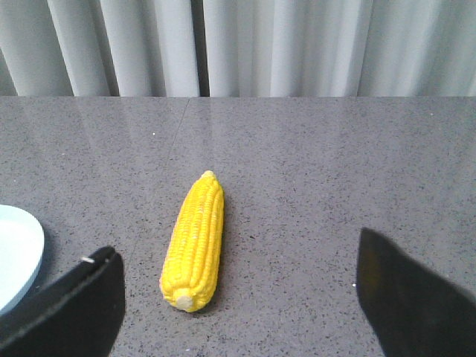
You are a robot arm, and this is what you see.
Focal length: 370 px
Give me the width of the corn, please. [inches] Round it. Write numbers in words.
two inches
